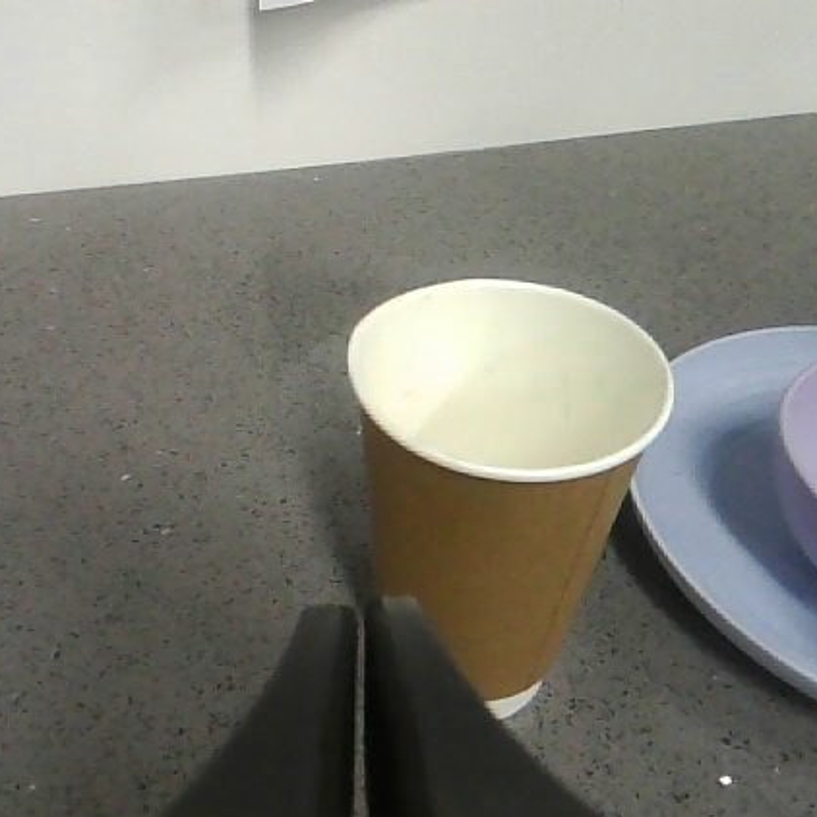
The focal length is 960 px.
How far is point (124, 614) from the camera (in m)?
0.350
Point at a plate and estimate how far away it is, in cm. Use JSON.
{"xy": [725, 562], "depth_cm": 35.4}
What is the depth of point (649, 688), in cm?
33.3
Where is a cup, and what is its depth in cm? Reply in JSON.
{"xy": [502, 525], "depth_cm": 24.6}
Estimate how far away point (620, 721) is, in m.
0.323
